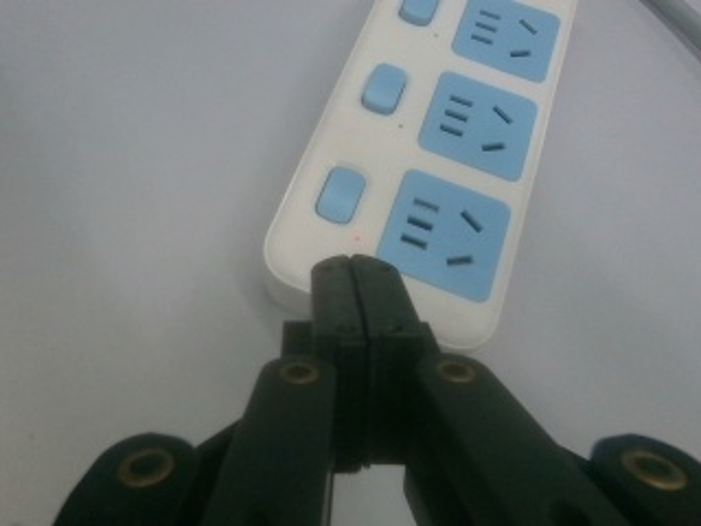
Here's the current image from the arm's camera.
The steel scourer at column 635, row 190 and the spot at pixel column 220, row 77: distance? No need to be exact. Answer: I don't see the steel scourer anywhere in the frame.
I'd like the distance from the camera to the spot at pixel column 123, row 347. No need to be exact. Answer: It's roughly 6 inches from the lens.
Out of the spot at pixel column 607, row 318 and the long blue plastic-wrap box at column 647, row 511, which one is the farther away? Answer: I can't tell, because I don't see any long blue plastic-wrap box.
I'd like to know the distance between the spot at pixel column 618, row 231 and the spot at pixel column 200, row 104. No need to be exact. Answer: Roughly 7 inches.
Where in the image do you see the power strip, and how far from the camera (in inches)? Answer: column 415, row 154, 6 inches
